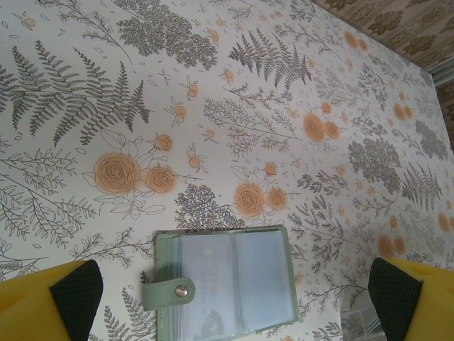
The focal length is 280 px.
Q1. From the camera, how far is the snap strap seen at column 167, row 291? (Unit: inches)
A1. The camera is 9.1 in from the snap strap seen at column 167, row 291.

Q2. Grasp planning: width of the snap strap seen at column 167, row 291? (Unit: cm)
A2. Roughly 2.1 cm.

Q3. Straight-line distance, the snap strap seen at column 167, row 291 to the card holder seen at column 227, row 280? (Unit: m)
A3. Around 0.066 m.

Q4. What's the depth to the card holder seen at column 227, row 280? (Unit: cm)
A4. Close to 27.4 cm.

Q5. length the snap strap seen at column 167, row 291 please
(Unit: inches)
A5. That's around 1.8 in.

